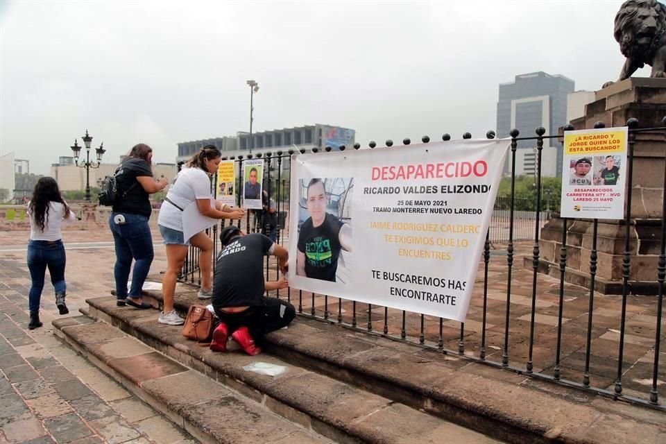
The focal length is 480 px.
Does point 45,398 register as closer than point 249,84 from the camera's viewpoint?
Yes

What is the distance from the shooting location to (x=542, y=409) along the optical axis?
2404 mm

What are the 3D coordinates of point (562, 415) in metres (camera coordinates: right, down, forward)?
(1.12, 0.95, 2.33)

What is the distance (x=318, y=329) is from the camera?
13.1 feet

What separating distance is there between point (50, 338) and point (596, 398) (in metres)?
5.22

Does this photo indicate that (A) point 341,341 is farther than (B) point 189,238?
No

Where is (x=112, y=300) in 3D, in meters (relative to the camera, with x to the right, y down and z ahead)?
(-2.67, 0.95, 5.79)

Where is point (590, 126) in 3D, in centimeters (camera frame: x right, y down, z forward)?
(374, -139, 695)

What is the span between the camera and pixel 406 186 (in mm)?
3365

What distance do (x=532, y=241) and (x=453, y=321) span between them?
12156 millimetres

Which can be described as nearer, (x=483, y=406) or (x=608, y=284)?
(x=483, y=406)

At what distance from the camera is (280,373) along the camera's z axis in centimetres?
345

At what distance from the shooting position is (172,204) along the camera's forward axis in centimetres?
470

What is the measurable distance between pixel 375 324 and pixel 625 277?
2.26 metres

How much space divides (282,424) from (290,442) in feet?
0.77

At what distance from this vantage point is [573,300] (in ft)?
18.0

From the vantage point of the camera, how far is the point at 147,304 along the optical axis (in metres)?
5.40

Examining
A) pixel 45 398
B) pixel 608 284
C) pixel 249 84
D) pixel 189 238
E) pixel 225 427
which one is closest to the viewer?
pixel 225 427

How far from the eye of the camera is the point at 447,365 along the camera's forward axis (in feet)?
10.2

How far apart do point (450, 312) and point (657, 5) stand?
6.05 meters

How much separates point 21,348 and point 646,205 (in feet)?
24.4

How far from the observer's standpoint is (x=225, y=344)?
3.90 metres

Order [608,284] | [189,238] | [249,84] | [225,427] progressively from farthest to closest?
[249,84], [608,284], [189,238], [225,427]
